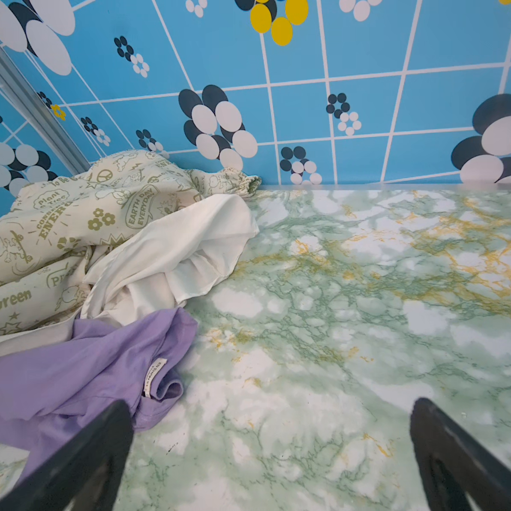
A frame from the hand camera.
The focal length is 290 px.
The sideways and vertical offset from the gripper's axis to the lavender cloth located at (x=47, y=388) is 0.26 meters left and 0.20 meters down.
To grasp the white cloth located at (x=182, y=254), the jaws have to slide left.
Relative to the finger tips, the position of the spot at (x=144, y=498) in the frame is lower.
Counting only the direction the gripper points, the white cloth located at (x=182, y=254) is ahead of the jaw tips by 0.30 meters.
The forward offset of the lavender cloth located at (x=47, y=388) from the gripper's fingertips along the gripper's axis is 0.17 meters.
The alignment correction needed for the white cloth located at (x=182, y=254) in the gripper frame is 0.12 meters left and 0.10 meters down.
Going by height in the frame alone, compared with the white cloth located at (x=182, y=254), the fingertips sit lower.
